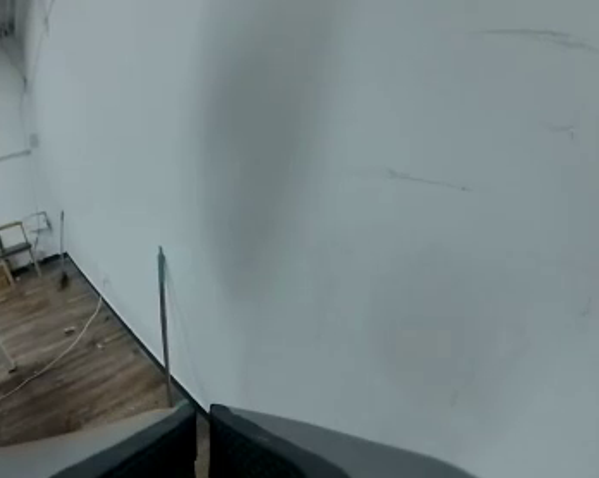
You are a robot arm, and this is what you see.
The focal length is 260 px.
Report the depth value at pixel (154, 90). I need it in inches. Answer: 21.4 inches.
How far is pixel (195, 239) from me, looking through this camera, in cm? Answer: 61.3 centimetres.
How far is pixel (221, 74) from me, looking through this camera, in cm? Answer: 42.9 centimetres.
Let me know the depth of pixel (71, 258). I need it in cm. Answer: 220.5 centimetres.
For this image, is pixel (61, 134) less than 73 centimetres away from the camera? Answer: No.
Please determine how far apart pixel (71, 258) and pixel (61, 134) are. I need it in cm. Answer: 179.7 centimetres.
